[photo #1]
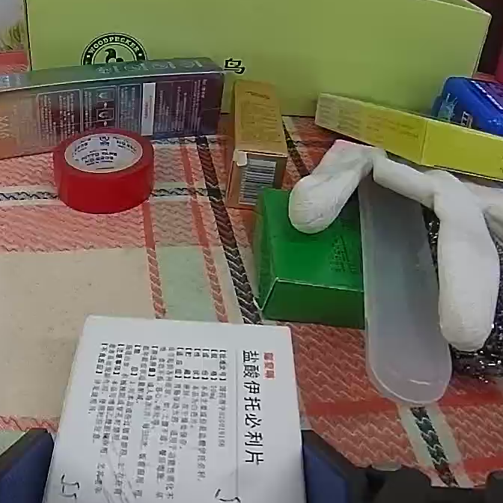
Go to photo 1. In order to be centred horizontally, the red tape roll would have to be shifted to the right.
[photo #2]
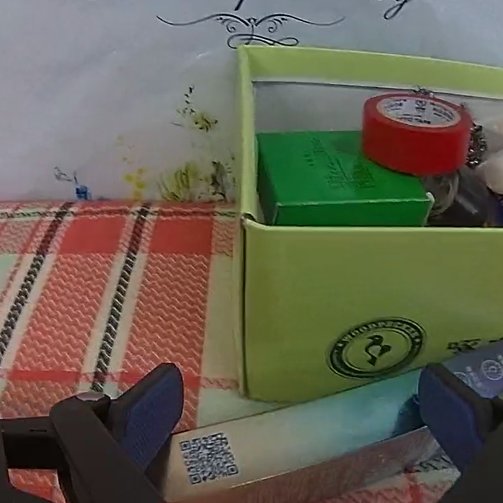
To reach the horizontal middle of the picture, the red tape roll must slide left.
